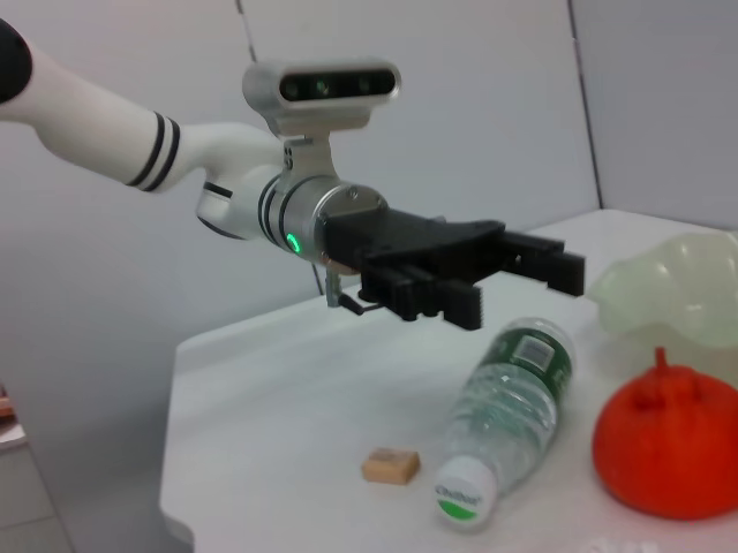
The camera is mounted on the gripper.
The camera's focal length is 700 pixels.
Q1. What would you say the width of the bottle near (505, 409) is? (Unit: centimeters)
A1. 5.6 cm

